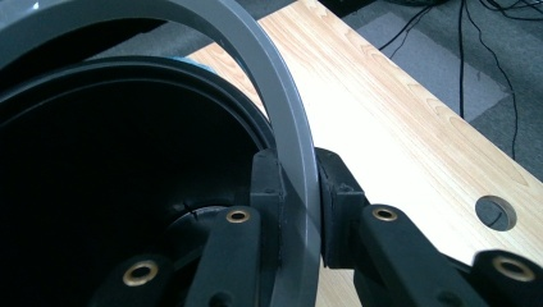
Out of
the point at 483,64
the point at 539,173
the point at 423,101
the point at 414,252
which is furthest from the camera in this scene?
the point at 483,64

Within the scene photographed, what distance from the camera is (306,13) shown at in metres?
0.601

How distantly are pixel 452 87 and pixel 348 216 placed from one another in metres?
1.468

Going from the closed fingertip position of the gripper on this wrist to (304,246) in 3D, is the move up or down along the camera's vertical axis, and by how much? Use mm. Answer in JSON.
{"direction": "down", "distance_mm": 21}

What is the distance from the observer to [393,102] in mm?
474

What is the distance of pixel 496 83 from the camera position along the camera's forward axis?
1.247 m

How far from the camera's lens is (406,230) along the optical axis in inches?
2.50

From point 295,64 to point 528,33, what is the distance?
152.2cm

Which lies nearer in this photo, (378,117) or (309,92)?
(378,117)

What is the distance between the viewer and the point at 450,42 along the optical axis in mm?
1380

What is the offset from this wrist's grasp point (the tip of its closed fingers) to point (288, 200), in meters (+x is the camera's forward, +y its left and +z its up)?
(-0.025, 0.003, -0.008)

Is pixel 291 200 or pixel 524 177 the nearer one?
pixel 291 200

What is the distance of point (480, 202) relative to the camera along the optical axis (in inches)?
15.31

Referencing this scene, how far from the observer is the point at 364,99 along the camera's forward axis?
0.483 meters

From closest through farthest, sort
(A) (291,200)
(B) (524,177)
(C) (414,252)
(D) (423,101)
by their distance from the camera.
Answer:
(C) (414,252) < (A) (291,200) < (B) (524,177) < (D) (423,101)

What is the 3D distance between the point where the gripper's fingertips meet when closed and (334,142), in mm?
352

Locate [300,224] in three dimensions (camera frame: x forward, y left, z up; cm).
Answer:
(8.4, -0.9, -2.1)

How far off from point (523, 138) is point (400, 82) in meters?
1.007

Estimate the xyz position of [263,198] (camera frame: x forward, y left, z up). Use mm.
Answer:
(74, 2, -12)

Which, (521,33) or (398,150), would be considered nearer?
(398,150)

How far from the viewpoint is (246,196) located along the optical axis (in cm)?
8.3

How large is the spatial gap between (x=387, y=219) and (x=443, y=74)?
4.940 ft

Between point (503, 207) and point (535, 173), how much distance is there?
0.953 meters

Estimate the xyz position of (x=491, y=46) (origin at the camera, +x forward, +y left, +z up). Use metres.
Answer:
(1.344, -1.071, 0.520)

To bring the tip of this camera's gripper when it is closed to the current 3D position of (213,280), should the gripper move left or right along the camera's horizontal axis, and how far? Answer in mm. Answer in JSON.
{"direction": "left", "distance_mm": 19}

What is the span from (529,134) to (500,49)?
0.480m

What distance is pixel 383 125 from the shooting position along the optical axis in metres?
0.456
